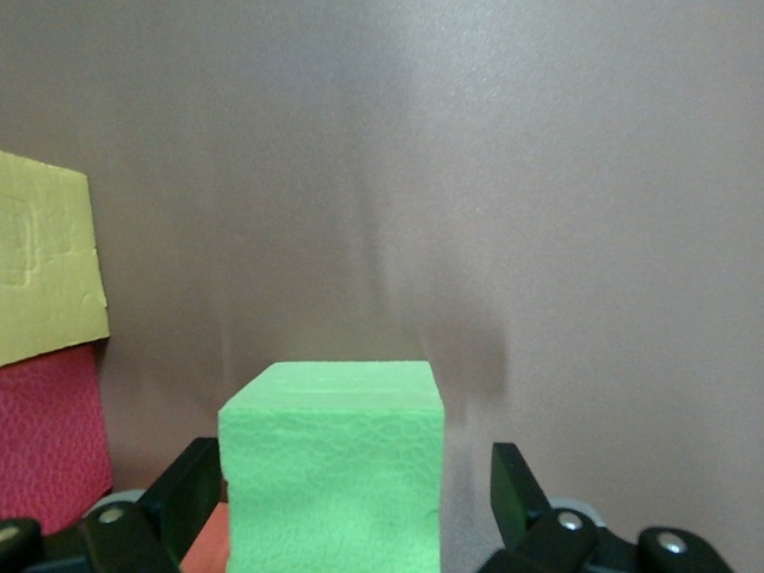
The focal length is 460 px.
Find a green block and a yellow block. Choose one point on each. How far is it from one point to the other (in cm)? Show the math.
Green block: pixel (333, 464), depth ≈ 11.5 cm
Yellow block: pixel (43, 269), depth ≈ 14.8 cm
Difference in the image plane ≈ 11.0 cm
Depth difference = 14.8 − 11.5 = 3.3 cm
Distance = √(difference in the image plane² + depth difference²) = √(11.0² + 3.3²) = 11.5 cm
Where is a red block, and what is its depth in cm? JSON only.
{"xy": [48, 435], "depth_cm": 15.3}
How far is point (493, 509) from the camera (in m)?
0.147
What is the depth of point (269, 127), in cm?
17.2
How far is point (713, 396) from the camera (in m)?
0.178
